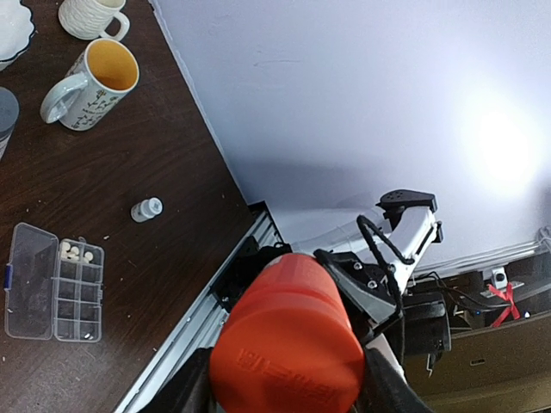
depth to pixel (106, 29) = 40.6 cm
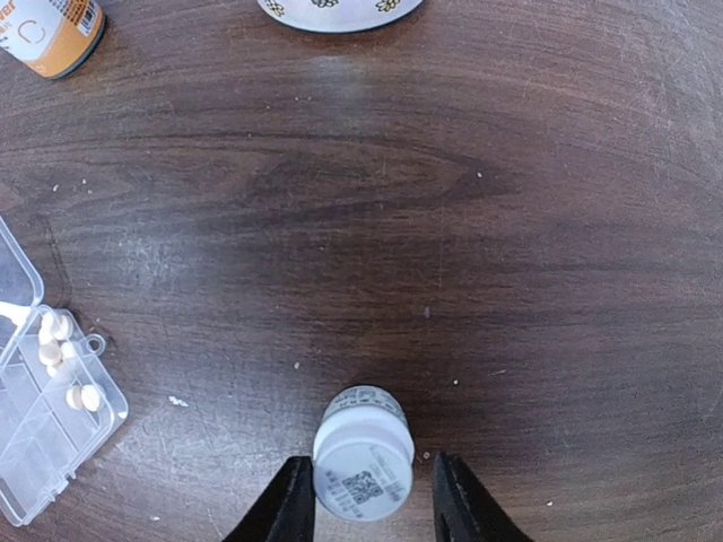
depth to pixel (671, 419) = 13.1 cm
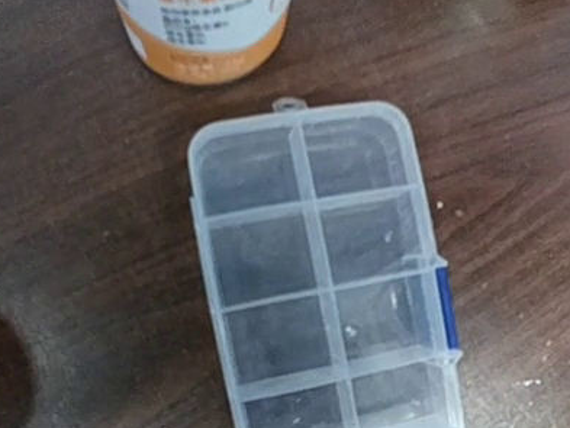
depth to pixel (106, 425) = 13.8 cm
